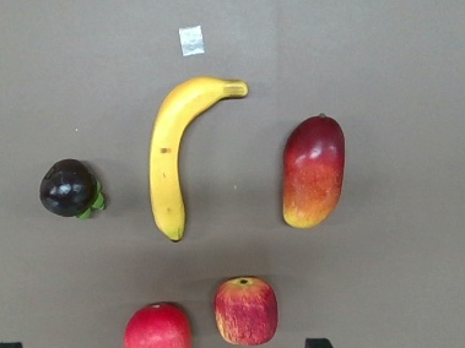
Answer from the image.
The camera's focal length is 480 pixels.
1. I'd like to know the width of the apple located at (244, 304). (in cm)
6.6 centimeters
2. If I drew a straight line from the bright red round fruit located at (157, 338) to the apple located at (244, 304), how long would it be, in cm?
10.1 centimeters
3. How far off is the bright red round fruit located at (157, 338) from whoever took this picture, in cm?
50.9 centimeters
